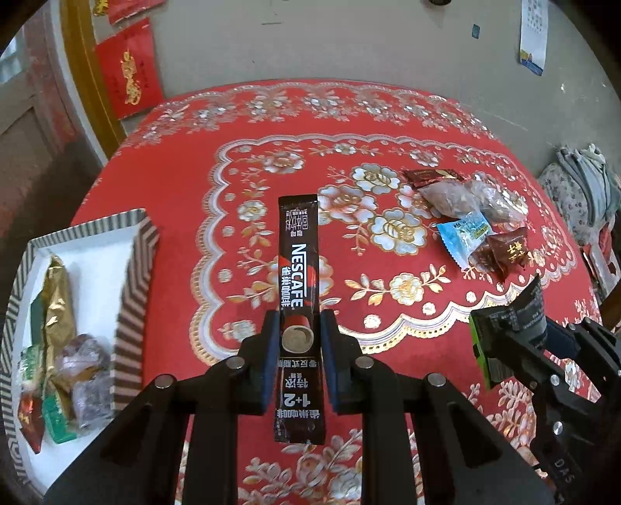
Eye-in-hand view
Which one is deeper in the image, the spot at pixel (205, 138) or the spot at pixel (480, 272)?
Answer: spot at pixel (205, 138)
Which object lies further away from the lens, the spot at pixel (469, 96) or the spot at pixel (413, 226)?
Answer: spot at pixel (469, 96)
Which is closest to the camera between the spot at pixel (216, 294) and the spot at pixel (209, 201)?
Answer: spot at pixel (216, 294)
